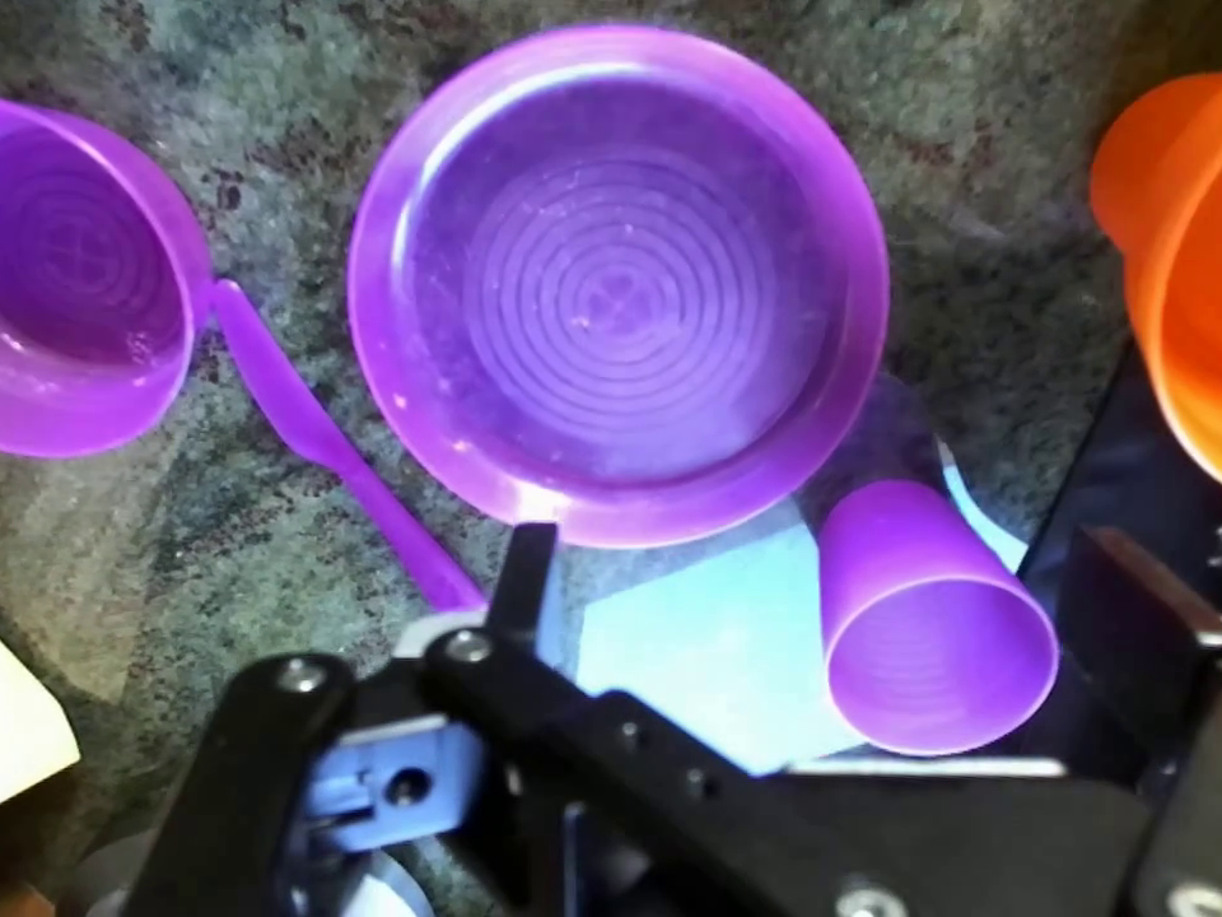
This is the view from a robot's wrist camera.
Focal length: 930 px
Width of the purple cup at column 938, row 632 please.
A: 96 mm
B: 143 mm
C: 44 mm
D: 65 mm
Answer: A
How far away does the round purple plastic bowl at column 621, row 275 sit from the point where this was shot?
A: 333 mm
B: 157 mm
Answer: A
